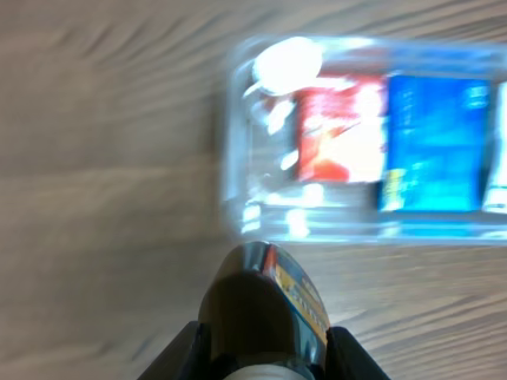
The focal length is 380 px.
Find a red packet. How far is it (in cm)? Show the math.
Position in the image: (343, 103)
Opposite edges: (341, 73), (341, 181)
Apparent size = 181 - 73 = 108 px
True size ≈ 8.6 cm
Distance = focal length · true size / apparent size = 380 · 8.6 / 108 = 30.3 cm
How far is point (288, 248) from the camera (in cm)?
35.9
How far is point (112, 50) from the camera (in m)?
0.324
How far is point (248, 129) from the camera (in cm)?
34.0
